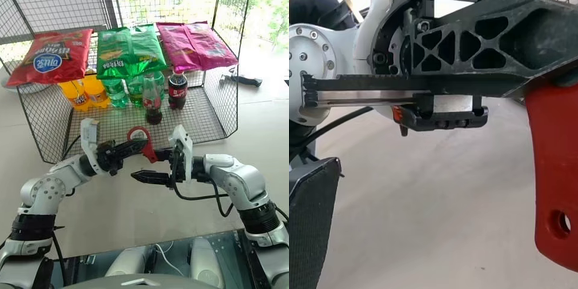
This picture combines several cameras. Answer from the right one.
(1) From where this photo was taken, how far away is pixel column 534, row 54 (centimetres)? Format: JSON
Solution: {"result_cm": 6.9}
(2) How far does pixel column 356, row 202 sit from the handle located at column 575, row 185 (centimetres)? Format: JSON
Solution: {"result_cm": 24.0}
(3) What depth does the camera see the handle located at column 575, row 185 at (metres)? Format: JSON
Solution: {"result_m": 0.071}
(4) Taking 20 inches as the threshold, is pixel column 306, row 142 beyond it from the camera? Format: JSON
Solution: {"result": false}
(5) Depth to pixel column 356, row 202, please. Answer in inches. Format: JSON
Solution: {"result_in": 11.2}
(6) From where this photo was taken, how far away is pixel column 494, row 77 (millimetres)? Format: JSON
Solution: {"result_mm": 75}
